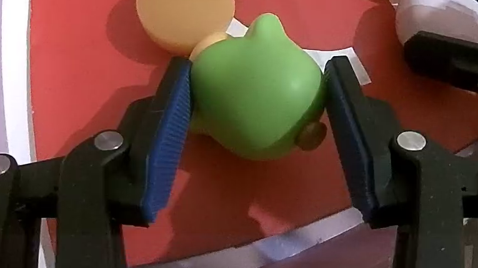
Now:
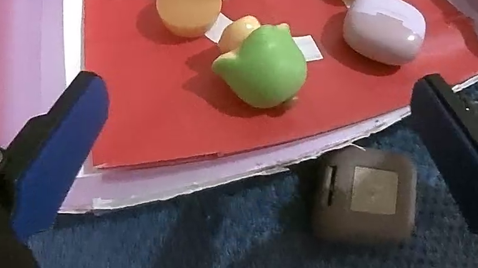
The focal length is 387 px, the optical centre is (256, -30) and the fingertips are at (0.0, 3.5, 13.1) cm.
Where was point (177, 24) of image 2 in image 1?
[164, 33]
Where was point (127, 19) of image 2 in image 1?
[92, 18]
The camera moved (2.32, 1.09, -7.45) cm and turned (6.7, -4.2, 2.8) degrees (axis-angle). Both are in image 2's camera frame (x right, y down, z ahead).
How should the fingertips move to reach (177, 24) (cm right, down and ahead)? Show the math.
Match in image 1: (164, 33)
Lens distortion: small
Corrected for the turn = (164, 33) rotated by (-6.7, 4.2, -2.8) degrees = (196, 83)
Parallax in y = 83 − 24 = 59 px
Pixels from centre = 83 − (-30) = 113 px
Depth = (focal length × move down − pixels from centre × move ahead) / parallax = (387 × 1.09 − 113 × (-7.45)) / 59 = (421.83 − (-841.85)) / 59 = 1263.68 / 59 = 21.4 cm
Right of the camera ≈ -4.5 cm
Down from the camera ≈ 3.1 cm
From the fingertips = (right, down, depth) − fingertips = (-4.5, 3.1, 21.4) − (0.0, 3.5, 13.1) = (-4.5, -0.4, 8.3) cm
Would the fingertips close on that exact spot? no
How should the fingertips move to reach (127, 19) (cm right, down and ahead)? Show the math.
Match in image 1: (92, 18)
Lens distortion: noticeable, but triangulation still works here
Corrected for the turn = (92, 18) rotated by (-6.7, 4.2, -2.8) degrees = (125, 70)
Parallax in y = 70 − 19 = 51 px
Pixels from centre = 70 − (-30) = 100 px
Depth = (focal length × move down − pixels from centre × move ahead) / parallax = (387 × 1.09 − 100 × (-7.45)) / 51 = (421.83 − (-745)) / 51 = 1166.83 / 51 = 22.9 cm
Right of the camera ≈ -8.0 cm
Down from the camera ≈ 3.0 cm
From the fingertips = (right, down, depth) − fingertips = (-8.0, 3.0, 22.9) − (0.0, 3.5, 13.1) = (-8.0, -0.5, 9.8) cm
Would the fingertips close on that exact spot? no
